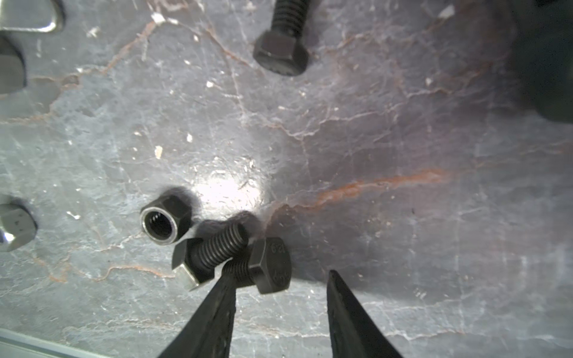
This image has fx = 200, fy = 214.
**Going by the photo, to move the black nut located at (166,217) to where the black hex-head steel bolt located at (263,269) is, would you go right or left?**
right

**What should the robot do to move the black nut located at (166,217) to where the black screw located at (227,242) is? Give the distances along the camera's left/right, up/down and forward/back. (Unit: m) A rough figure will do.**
0.04m right; 0.01m down; 0.01m back

